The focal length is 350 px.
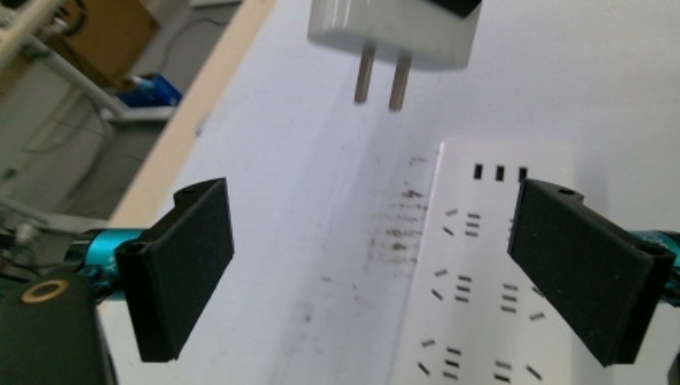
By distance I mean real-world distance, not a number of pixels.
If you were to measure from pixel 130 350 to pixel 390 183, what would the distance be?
26.5cm

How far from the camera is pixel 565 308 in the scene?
3.25 inches

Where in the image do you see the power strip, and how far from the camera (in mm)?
(481,281), 207 mm

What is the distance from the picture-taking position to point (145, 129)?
154.4cm

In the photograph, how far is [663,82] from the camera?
260 mm

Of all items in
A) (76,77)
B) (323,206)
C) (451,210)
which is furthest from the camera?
(76,77)

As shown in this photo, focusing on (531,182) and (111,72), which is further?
(111,72)

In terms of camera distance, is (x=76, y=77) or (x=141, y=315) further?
(x=76, y=77)

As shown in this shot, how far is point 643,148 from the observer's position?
0.24 meters

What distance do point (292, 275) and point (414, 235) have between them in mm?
103

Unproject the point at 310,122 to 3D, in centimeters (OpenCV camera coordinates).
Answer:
(-3.1, -7.2, 36.0)

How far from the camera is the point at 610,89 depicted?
0.27m

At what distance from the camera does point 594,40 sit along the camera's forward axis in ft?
0.97

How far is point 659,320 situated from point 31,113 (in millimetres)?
1843

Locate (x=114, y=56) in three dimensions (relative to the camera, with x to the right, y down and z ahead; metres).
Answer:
(-1.114, -0.670, 1.705)

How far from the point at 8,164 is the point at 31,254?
42.5cm

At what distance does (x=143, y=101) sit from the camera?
1522 mm

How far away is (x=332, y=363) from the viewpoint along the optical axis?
239 mm
